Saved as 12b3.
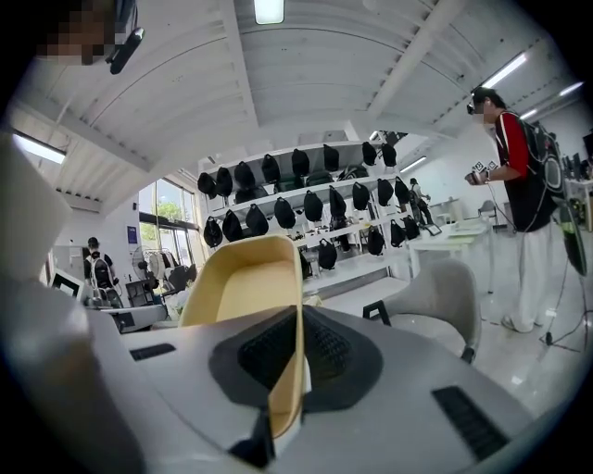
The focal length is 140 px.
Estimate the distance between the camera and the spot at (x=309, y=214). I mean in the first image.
From the lens, the spot at (x=309, y=214) is about 111.6 cm away.
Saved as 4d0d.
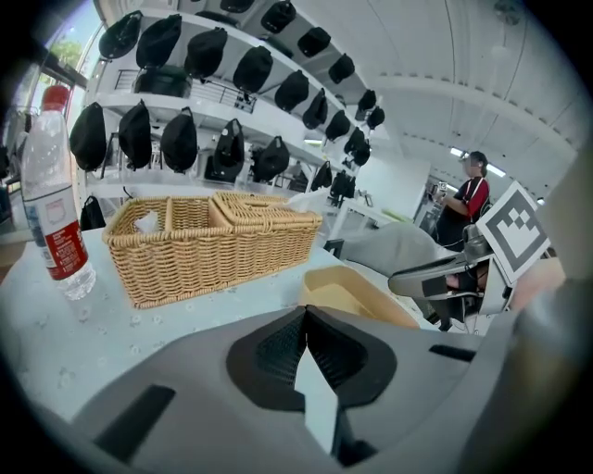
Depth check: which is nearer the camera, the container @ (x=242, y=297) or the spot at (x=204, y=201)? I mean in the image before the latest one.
Looking at the container @ (x=242, y=297) and the spot at (x=204, y=201), the camera sits closer to the container @ (x=242, y=297).
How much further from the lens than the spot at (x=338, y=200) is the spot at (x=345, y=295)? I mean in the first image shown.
The distance from the camera to the spot at (x=345, y=295) minus the distance to the spot at (x=338, y=200) comes out to 59.8 cm.
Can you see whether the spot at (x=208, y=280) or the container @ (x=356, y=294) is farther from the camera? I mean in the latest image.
From the camera's viewpoint, the farther of the spot at (x=208, y=280) and the container @ (x=356, y=294) is the container @ (x=356, y=294).
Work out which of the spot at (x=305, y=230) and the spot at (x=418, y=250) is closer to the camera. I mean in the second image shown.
In the comparison between the spot at (x=305, y=230) and the spot at (x=418, y=250), the closer to the camera is the spot at (x=305, y=230).
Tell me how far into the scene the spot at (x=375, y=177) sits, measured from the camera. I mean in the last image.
From where the picture was taken, the spot at (x=375, y=177) is about 399.9 cm away.
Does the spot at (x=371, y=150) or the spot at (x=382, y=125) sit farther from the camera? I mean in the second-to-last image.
Of the pair the spot at (x=371, y=150) and the spot at (x=382, y=125), the one farther out is the spot at (x=382, y=125).
